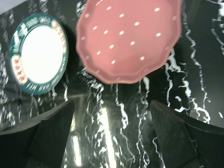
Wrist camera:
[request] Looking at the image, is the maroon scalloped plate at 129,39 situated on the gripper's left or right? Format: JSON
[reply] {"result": "right"}
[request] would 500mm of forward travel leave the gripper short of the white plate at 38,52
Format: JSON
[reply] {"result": false}
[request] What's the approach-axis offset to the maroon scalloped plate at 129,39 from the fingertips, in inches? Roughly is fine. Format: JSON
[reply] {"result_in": 6}
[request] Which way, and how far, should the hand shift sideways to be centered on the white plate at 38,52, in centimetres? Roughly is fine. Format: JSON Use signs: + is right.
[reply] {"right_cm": -19}
